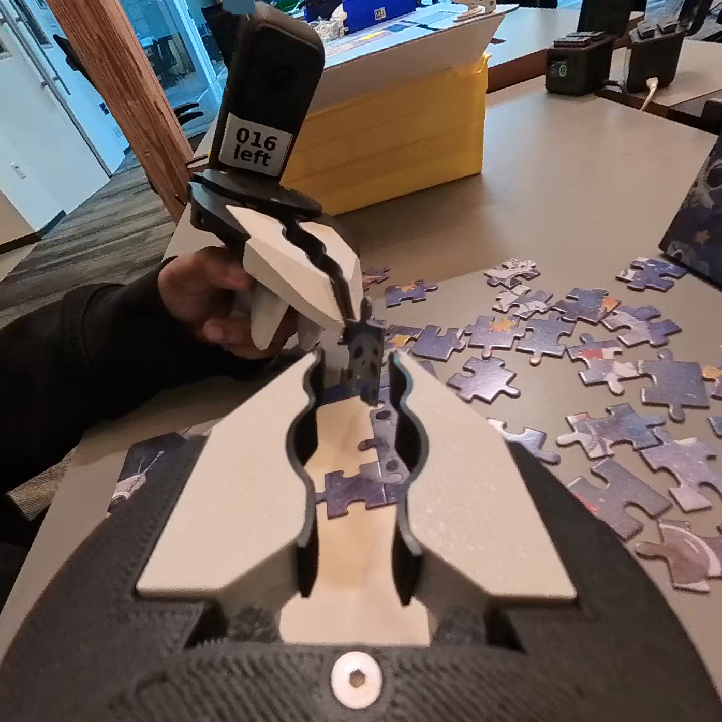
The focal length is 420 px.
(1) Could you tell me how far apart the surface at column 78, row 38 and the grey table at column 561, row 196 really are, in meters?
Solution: 1.844
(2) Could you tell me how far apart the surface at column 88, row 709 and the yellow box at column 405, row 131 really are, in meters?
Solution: 0.474
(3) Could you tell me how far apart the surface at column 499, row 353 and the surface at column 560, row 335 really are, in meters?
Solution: 0.039
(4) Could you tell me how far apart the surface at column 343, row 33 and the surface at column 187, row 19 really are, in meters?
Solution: 4.864
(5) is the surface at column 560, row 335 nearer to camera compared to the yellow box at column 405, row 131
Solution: yes
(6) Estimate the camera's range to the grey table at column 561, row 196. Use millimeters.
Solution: 390
